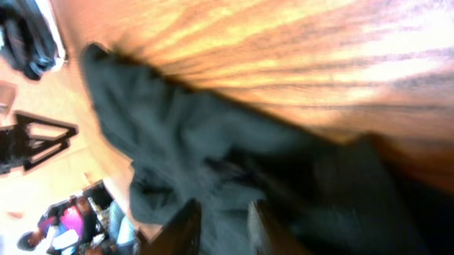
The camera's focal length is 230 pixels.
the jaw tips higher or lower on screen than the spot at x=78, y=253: Higher.
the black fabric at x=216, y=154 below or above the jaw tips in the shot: Above.
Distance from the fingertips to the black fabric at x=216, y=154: 0.048 m.
